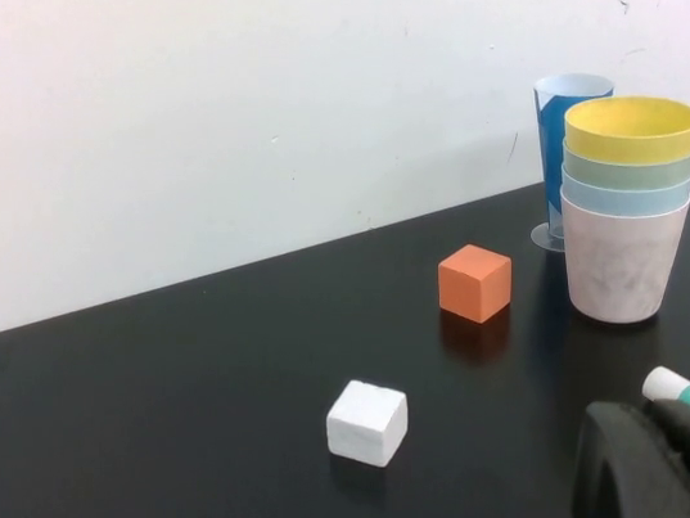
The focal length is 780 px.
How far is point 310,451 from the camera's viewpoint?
0.444m

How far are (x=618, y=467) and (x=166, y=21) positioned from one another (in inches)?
20.22

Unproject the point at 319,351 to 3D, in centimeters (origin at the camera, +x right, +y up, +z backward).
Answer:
(-1.8, -6.3, -53.3)

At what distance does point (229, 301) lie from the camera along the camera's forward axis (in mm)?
602

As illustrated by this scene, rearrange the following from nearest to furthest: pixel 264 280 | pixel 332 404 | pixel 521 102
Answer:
pixel 332 404, pixel 264 280, pixel 521 102

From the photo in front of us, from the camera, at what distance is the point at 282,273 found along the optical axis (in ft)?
2.084

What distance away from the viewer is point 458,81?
2.199 ft

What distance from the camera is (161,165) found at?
1.926 feet

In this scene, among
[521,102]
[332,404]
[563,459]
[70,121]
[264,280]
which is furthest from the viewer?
[521,102]

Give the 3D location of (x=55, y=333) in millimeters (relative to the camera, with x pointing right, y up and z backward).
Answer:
(-214, -55, -581)

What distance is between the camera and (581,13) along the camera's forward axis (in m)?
0.696

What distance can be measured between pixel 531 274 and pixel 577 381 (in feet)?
0.447

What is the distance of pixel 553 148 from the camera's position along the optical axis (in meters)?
0.580

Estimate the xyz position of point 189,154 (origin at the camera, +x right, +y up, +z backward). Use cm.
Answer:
(-11.8, 7.9, -59.3)

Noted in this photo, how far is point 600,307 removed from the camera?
52.4 centimetres

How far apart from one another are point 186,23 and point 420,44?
194 millimetres

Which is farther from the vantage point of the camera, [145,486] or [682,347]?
[682,347]

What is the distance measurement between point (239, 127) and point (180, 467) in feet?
0.889

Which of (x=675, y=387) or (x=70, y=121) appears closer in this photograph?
(x=675, y=387)

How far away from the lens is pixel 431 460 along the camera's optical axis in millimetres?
430

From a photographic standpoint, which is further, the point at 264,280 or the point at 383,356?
the point at 264,280

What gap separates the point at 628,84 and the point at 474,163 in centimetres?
17.7
